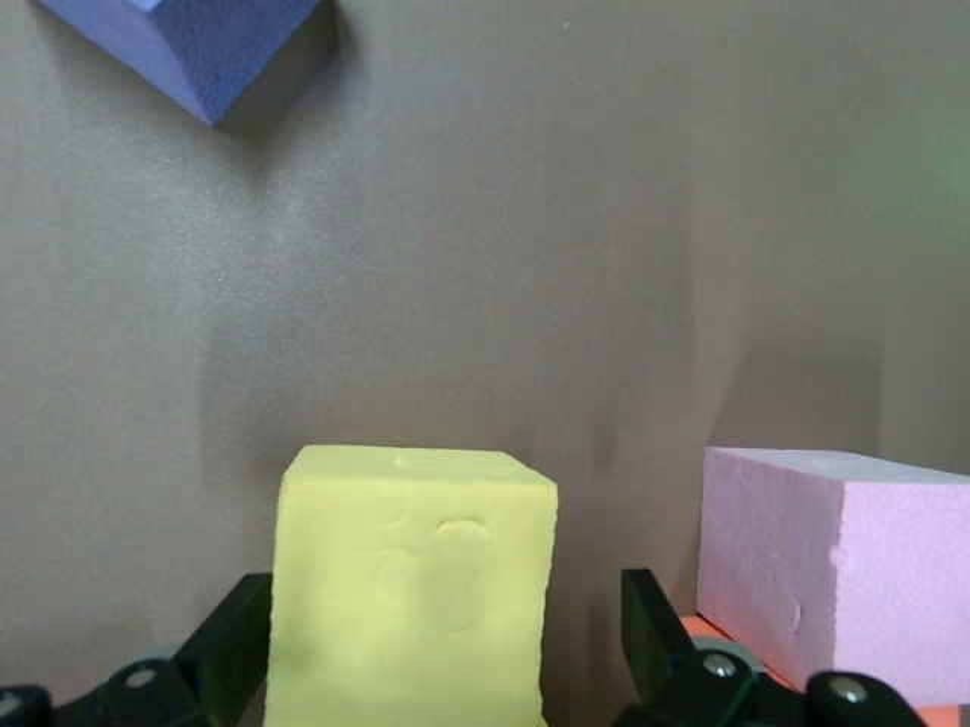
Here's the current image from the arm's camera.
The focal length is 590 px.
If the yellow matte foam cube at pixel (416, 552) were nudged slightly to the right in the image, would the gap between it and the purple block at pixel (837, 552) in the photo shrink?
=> Yes.
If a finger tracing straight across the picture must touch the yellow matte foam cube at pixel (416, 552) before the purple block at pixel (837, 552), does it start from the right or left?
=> Left.
